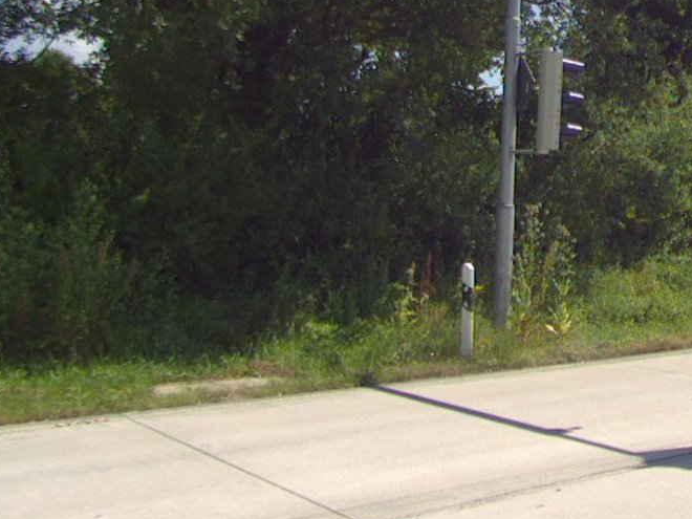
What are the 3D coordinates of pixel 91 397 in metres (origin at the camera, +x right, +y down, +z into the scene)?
(-2.00, 1.07, 9.19)

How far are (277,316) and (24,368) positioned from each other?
359cm

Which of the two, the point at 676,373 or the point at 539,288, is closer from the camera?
the point at 676,373

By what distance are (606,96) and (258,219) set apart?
22.2ft

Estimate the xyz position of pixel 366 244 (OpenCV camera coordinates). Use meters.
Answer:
(0.32, -0.20, 14.64)

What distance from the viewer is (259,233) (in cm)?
1369

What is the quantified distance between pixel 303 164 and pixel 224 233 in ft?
4.63

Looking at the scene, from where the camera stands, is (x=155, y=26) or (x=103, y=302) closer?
(x=103, y=302)

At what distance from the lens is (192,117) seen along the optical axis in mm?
13362

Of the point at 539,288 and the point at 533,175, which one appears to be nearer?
the point at 539,288

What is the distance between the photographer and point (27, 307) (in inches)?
465

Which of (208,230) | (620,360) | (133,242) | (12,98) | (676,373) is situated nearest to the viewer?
(676,373)

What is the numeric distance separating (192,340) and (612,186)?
307 inches

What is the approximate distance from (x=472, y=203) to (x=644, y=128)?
3.72m

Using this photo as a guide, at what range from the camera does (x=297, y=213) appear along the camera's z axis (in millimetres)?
14177

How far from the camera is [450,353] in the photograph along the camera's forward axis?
11170 mm

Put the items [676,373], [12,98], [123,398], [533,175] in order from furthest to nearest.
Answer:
1. [533,175]
2. [12,98]
3. [676,373]
4. [123,398]

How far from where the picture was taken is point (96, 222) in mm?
12173

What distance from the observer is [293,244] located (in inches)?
583

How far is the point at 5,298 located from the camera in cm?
1239

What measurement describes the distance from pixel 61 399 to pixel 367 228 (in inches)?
242

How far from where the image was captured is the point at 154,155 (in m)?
13.6

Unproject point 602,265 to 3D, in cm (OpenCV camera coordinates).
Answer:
(406, 11, 1615)
